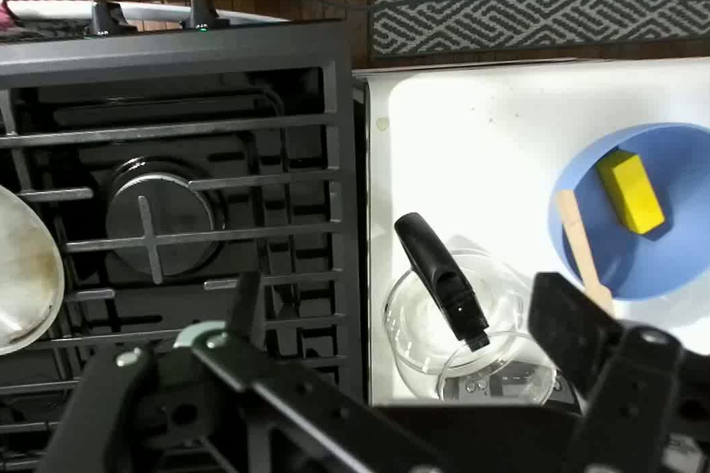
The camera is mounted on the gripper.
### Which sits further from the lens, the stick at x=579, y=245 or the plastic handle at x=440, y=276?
The stick

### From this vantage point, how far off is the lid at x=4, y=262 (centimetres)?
46.0 cm

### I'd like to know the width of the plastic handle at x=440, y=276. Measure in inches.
1.2 in

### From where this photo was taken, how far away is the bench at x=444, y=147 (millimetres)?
476 mm

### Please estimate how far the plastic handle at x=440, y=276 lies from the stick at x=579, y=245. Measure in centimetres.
15.8 cm

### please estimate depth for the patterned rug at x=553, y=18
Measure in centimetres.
125.9 cm

